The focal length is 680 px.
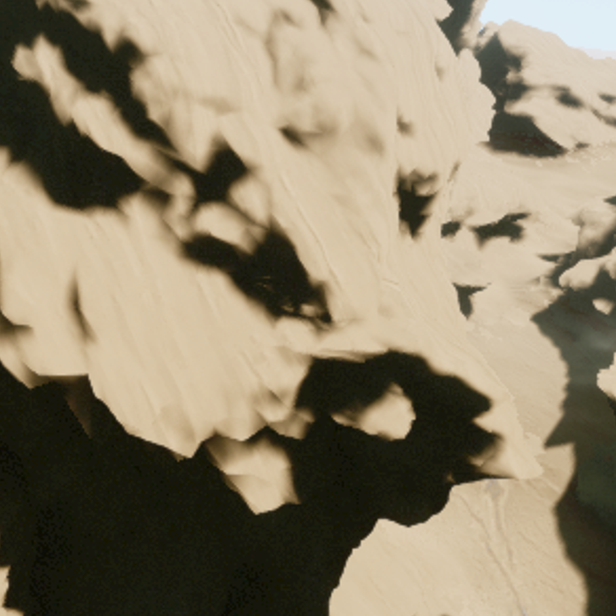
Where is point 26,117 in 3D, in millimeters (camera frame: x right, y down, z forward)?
(-10944, -7641, 26784)

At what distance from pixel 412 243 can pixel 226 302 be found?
1152 cm

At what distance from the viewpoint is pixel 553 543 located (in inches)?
1862

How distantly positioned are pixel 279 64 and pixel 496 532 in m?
35.7

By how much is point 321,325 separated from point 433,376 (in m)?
4.53

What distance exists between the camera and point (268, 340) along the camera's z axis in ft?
81.9

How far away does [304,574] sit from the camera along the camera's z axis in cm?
2787

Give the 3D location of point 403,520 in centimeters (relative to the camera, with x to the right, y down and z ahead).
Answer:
(373, 775, 2653)

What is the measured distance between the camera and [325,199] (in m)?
27.0

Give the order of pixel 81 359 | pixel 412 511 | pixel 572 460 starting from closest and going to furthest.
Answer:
pixel 81 359
pixel 412 511
pixel 572 460

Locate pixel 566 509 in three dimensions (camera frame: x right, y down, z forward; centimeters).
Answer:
(1854, 1399, 4896)

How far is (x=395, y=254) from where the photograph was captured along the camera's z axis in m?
30.3

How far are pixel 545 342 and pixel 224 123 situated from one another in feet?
145

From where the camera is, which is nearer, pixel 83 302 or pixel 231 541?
pixel 83 302

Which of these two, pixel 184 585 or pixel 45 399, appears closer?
pixel 45 399

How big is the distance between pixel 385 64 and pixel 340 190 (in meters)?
6.76

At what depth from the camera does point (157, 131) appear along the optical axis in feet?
85.0

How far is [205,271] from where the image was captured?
84.9 ft

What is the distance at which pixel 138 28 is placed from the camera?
25649 mm

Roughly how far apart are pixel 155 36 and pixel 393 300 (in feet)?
45.5

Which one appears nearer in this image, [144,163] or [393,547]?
[144,163]

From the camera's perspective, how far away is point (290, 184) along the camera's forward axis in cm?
2672

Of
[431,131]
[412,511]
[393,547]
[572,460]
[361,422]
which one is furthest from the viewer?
[572,460]
